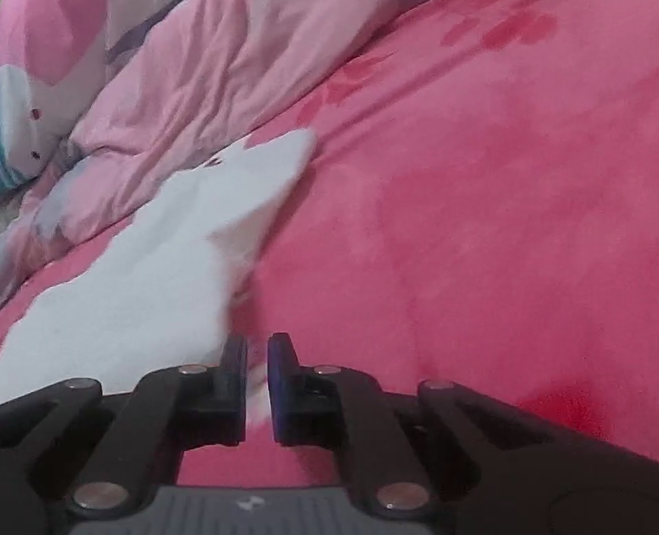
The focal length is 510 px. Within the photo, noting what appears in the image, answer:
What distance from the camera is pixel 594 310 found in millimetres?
137

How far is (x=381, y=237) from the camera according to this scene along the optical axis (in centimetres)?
24.2

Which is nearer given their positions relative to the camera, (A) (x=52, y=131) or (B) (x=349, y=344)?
(B) (x=349, y=344)

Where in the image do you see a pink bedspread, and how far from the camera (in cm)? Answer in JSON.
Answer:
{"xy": [482, 228], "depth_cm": 19.9}

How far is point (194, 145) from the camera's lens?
23.88 inches

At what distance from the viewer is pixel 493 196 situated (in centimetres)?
20.9

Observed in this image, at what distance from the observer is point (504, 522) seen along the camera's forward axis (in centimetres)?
5.5

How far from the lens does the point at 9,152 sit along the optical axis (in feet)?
2.66

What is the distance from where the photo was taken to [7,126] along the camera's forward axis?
0.79 m

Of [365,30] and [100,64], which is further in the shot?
[100,64]

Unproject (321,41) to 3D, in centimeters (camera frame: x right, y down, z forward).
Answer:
(-0.3, -25.2, 53.7)

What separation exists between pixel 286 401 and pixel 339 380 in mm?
11

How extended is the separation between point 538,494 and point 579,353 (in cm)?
8.3

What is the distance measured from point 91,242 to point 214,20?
0.36 m

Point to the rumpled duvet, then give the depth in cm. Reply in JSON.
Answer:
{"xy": [214, 29], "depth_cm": 60.1}

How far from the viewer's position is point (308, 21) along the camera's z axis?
54.9 cm

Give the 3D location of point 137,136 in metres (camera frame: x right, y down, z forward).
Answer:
(-0.283, -0.195, 0.707)

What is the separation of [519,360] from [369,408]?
77 mm

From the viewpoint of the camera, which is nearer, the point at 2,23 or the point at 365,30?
the point at 365,30

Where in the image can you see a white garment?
(174, 270)
